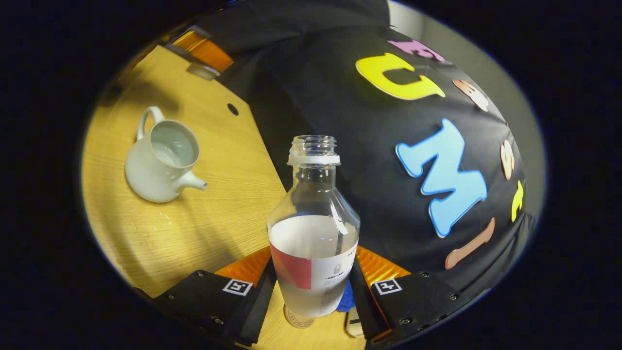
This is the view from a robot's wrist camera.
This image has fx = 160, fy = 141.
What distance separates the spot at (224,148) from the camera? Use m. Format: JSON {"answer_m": 0.321}
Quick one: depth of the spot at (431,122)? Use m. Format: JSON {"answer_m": 0.368}
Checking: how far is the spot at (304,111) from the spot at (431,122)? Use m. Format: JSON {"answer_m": 0.434}
